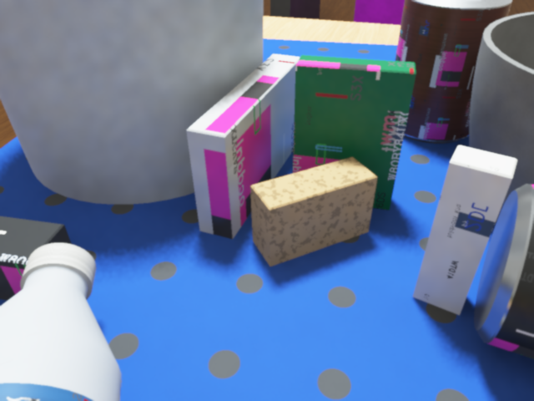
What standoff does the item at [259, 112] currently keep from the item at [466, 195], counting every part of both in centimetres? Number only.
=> 10.8
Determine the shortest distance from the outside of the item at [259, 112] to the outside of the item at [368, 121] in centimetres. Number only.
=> 1.8
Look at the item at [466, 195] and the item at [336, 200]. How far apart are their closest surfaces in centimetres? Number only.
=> 4.4
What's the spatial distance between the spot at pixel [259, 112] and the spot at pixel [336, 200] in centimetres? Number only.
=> 7.2
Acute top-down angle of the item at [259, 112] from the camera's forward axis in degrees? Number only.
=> 22
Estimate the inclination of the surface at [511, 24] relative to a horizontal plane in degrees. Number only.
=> 89
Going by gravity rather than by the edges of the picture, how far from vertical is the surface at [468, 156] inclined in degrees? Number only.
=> 90
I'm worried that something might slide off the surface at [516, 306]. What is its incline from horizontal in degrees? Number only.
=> 74
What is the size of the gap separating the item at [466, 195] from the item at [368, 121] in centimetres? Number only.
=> 6.0
